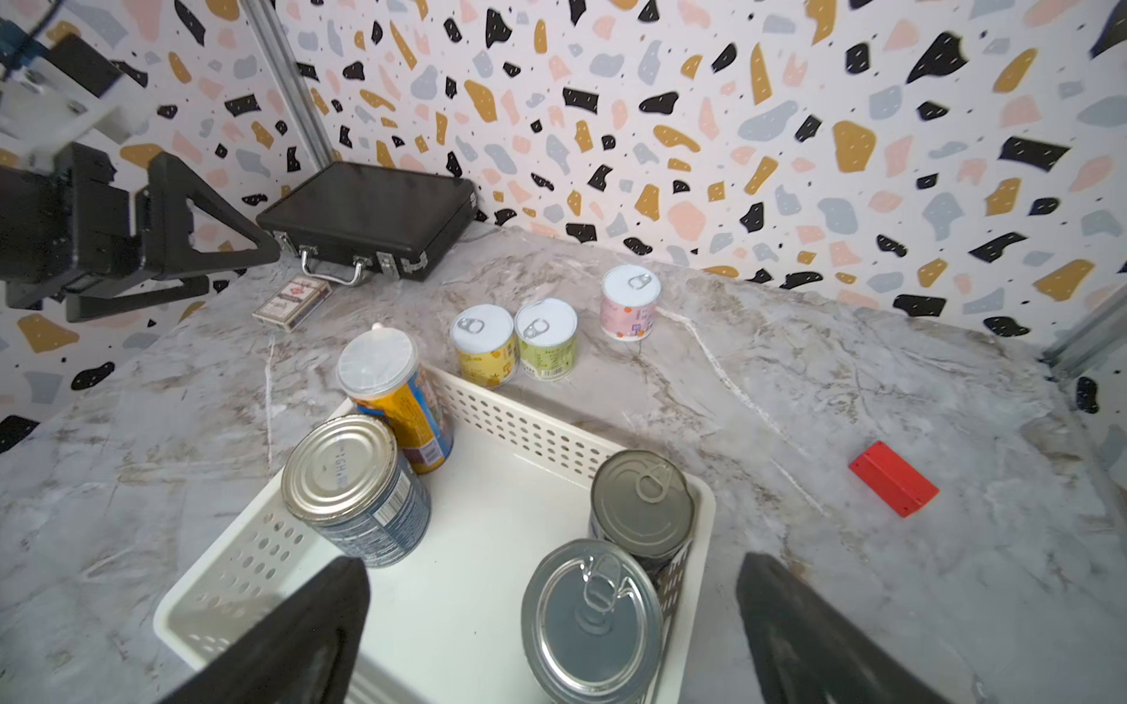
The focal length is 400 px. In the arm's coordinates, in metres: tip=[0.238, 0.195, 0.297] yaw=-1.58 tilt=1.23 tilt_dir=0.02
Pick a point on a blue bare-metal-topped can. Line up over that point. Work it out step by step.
Blue bare-metal-topped can: at (591, 622)
Going straight down, the gripper lands at: (576, 678)
Gap right in the picture ≈ 0.010 m
Gap up in the picture ≈ 0.025 m
Picture right, in the arm's axes = (cos(yaw), sin(yaw)) = (cos(-1.58), sin(-1.58)) = (-0.009, -1.000)
Picture up, in the arm's axes = (-sin(yaw), cos(yaw)) = (1.000, -0.009)
Move = gap right × picture right + gap up × picture up = 0.010 × (-0.009, -1.000) + 0.025 × (1.000, -0.009) = (0.025, -0.010) m
Goal = tip + move = (0.238, 0.195) + (0.025, -0.010) = (0.263, 0.185) m
Length of the move = √(0.025² + (-0.010)²) = 0.027 m
Lined up already (within 0.02 m)? 0.027 ≥ 0.02, so no
